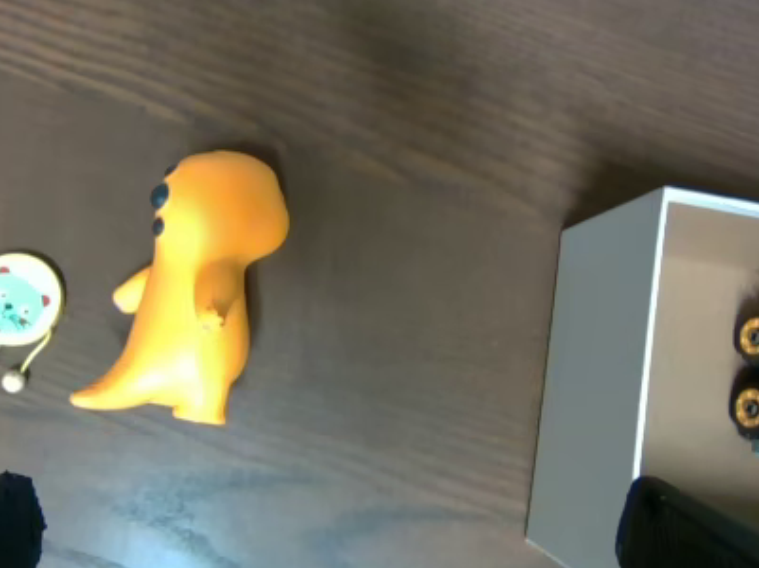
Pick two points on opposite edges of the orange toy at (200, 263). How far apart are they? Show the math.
Actual span ≈ 13.0 cm
Endpoints: (150, 402), (241, 153)
Apparent span = √((241 - 150)² + (402 - 153)²) = 265 px
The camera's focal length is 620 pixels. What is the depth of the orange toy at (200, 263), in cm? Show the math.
Depth = focal length × actual span / apparent span = 620 × 13.0 / 265 = 30.4 cm
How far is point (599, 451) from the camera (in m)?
0.29
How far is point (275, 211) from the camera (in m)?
0.32
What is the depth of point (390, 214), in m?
0.37
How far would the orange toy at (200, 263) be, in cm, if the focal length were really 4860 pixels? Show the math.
Depth = focal length × actual span / apparent span = 4860 × 13.0 / 265 = 238.4 cm
